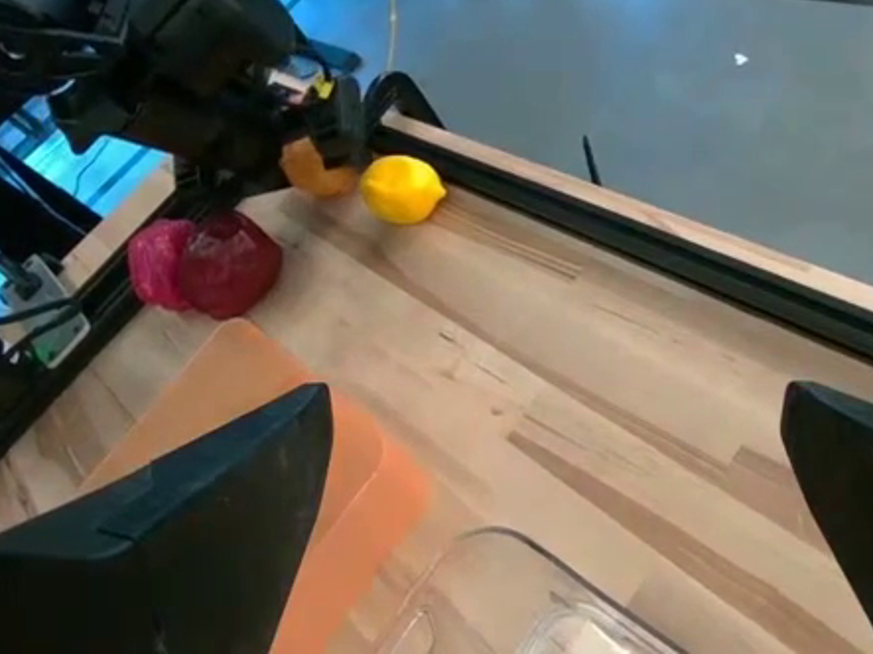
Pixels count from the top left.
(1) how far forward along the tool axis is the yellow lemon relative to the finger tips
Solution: Something like 397 millimeters.
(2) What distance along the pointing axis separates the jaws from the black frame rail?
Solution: The black frame rail is 275 millimeters ahead.
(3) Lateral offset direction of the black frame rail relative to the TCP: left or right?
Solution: The black frame rail? right.
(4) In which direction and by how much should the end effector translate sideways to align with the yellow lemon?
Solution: About 96 millimeters to the left, I think.
